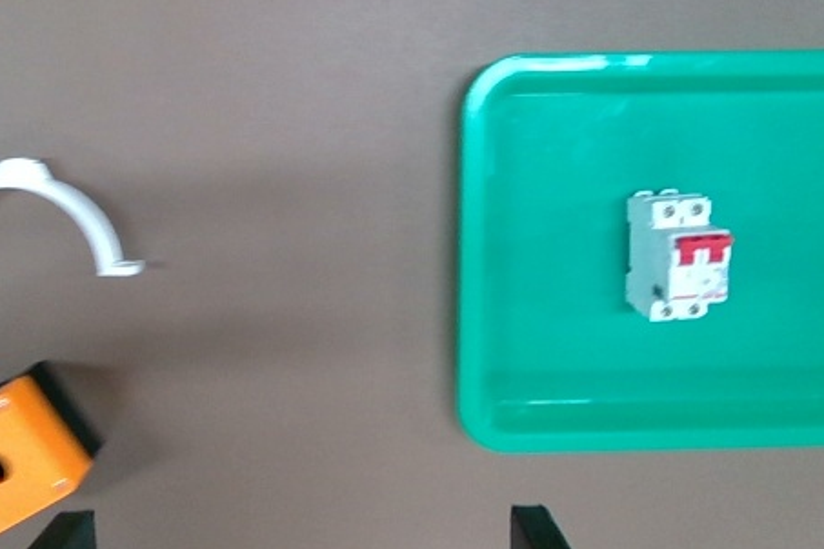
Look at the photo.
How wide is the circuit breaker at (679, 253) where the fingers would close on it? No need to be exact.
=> 6cm
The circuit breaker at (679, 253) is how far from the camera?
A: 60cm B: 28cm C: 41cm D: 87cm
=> C
